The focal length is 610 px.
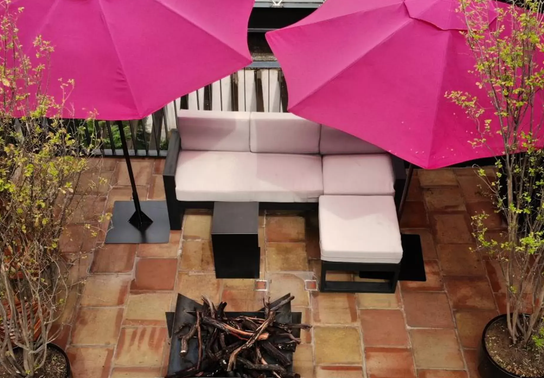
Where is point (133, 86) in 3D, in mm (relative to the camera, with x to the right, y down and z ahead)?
(-875, -649, 3882)

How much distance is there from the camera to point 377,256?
4430 mm

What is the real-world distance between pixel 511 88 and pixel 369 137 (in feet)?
3.09

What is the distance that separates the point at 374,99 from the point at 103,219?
6.05 feet

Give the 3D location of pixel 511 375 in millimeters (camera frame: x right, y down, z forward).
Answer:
(1487, 1162, 3741)

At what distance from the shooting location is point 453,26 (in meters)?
3.87

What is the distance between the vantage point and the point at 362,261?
4.47 meters

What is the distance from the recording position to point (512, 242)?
3.41 meters

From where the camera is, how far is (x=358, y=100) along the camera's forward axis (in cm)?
396

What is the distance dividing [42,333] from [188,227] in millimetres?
1894

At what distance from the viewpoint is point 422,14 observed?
13.1 ft

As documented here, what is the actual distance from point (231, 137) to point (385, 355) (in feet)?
7.11

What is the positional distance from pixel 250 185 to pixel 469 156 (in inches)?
69.4

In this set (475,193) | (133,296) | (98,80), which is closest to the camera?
(98,80)

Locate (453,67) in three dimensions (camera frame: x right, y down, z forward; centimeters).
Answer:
(113, -76, 384)

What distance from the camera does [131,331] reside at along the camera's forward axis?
4.38 meters

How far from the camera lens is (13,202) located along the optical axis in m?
2.82

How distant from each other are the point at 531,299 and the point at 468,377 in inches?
38.9

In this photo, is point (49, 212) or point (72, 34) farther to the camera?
point (72, 34)

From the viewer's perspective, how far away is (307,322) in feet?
14.6

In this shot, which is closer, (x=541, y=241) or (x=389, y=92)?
(x=541, y=241)

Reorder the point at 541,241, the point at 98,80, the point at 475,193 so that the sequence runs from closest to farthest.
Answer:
the point at 541,241 < the point at 98,80 < the point at 475,193

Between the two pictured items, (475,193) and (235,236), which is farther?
(475,193)
